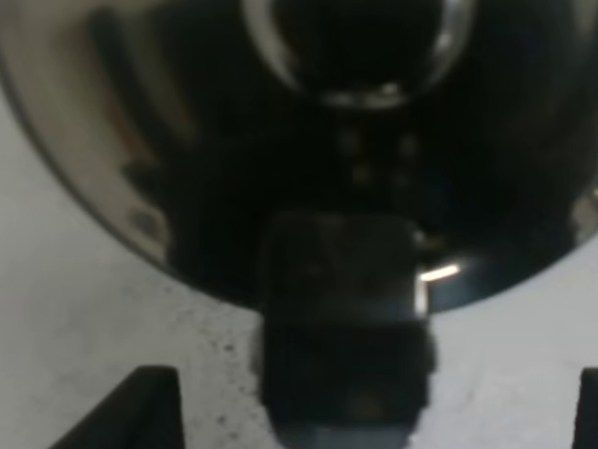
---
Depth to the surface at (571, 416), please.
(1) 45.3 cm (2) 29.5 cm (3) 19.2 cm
3
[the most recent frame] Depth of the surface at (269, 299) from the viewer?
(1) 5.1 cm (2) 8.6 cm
2
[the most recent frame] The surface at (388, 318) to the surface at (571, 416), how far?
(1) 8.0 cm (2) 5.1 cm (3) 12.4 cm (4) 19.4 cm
3
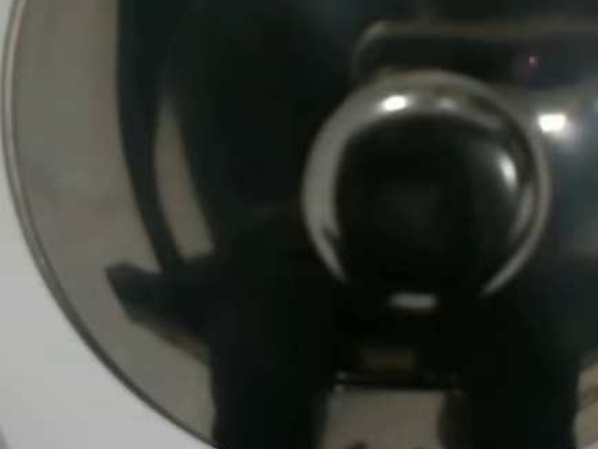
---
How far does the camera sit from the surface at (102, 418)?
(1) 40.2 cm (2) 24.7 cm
1
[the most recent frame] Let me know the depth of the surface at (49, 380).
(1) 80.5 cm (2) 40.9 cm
2
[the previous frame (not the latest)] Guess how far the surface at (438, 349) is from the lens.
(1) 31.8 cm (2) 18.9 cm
2
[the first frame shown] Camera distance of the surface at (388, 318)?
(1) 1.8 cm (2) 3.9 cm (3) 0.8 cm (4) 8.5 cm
4
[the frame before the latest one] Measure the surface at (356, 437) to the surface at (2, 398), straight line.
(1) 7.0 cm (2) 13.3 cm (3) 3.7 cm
2
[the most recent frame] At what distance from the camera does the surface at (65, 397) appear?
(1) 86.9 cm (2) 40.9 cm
2
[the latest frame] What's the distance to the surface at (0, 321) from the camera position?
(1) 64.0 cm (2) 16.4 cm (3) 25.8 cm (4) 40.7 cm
4
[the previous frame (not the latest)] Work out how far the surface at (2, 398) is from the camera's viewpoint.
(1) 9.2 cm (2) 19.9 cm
2
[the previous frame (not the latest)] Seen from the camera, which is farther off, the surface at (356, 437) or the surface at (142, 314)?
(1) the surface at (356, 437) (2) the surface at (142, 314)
2
